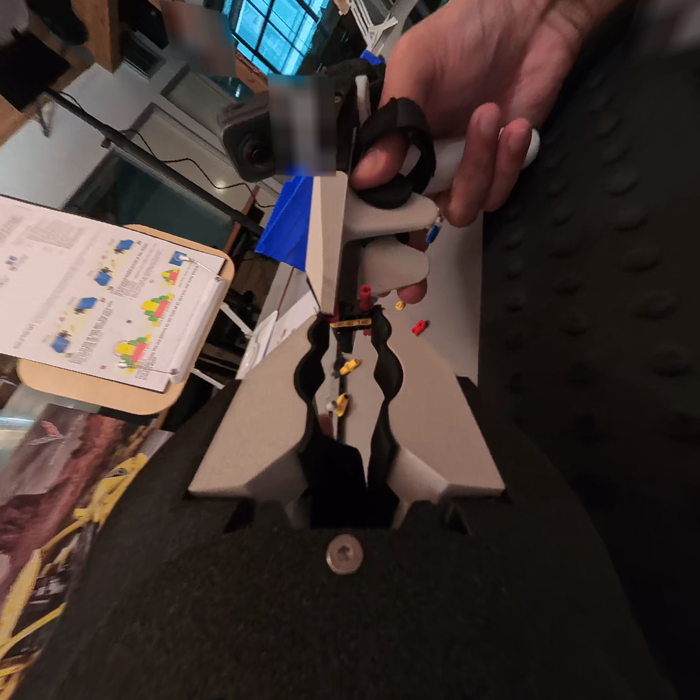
depth to the surface at column 79, row 109: 64.8 cm
camera range to the surface at column 485, row 135: 14.9 cm
the surface at column 547, row 188–the surface at column 79, row 109 distance: 96.2 cm
